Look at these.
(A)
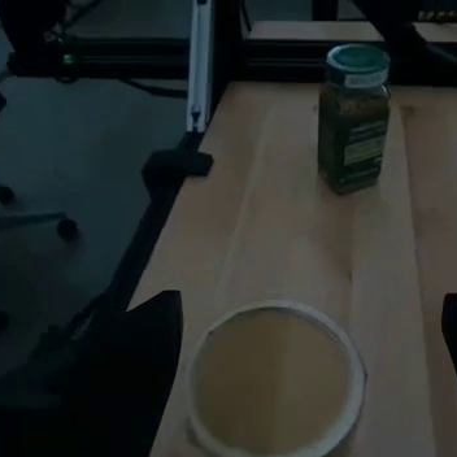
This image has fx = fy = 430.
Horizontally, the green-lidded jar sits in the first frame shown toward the right.
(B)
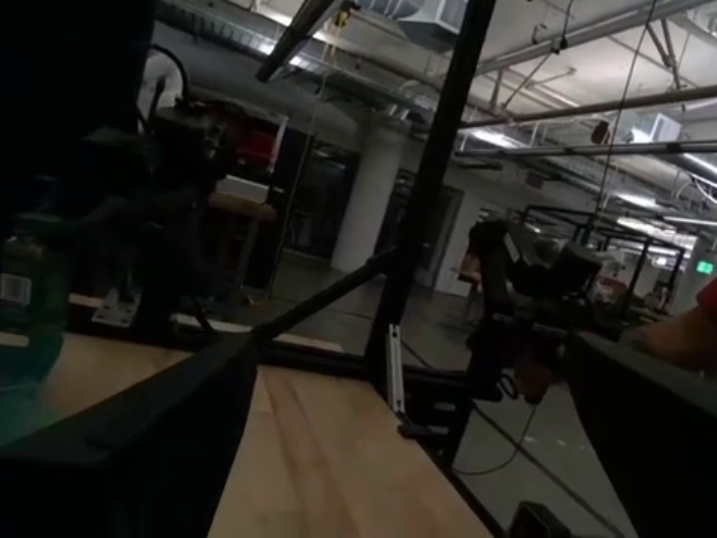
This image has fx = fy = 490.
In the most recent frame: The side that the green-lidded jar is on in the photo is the left.
